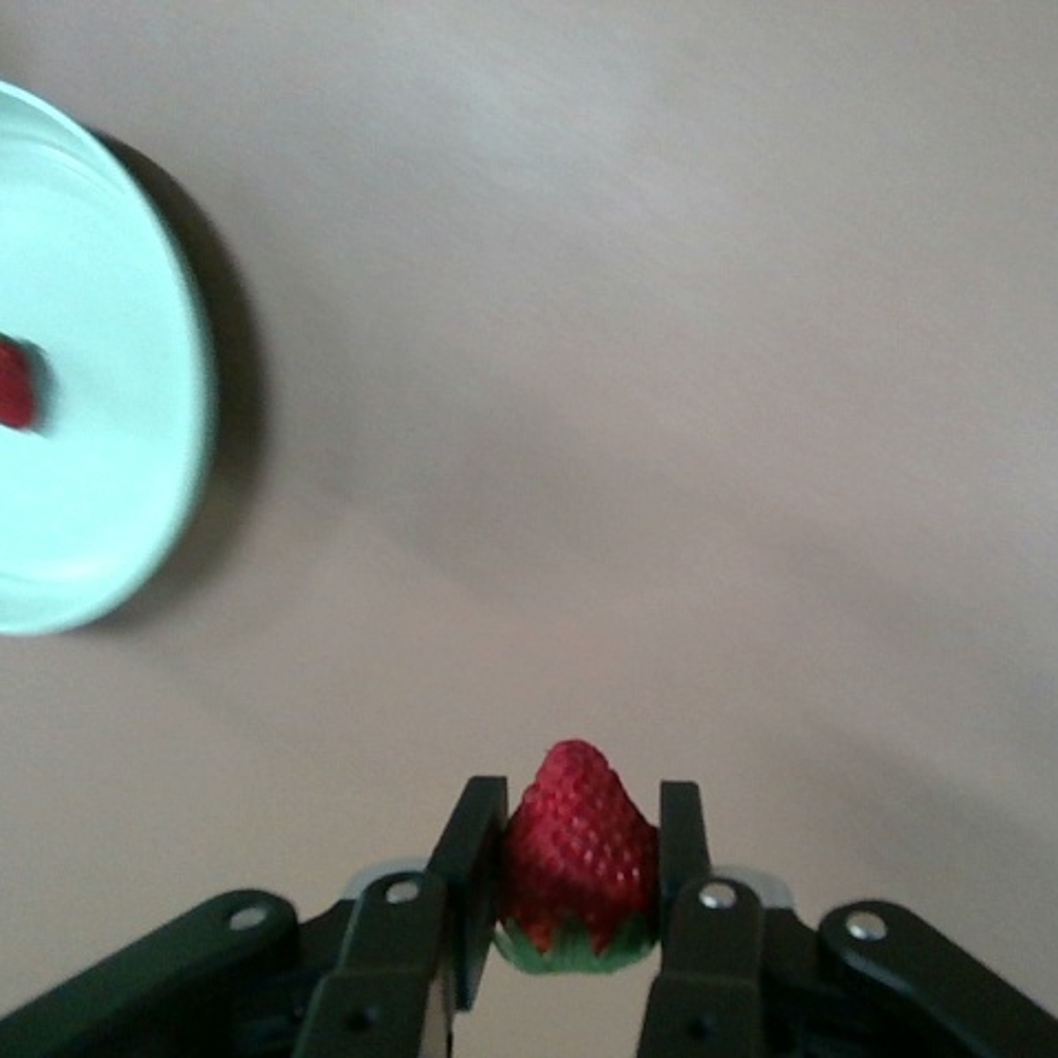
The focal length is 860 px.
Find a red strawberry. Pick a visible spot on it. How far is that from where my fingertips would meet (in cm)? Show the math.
Where the fingertips would meet: at (581, 861), depth: about 16.4 cm
Red strawberry: at (578, 851), depth: about 13.6 cm
Forward = object depth - fingertip depth = 13.6 - 16.4 = -2.8 cm
Right of the fingertips: about 0.1 cm
Down from the fingertips: about -1.2 cm
Total distance = sqrt(forward^2 + right^2 + down^2) = sqrt((-2.8)^2 + 0.1^2 + (-1.2)^2) = 3.0 cm
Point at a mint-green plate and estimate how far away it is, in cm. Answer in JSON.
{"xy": [133, 474], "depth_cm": 31.9}
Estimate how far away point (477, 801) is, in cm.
14.9
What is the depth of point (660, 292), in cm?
26.8
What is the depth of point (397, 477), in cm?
30.0
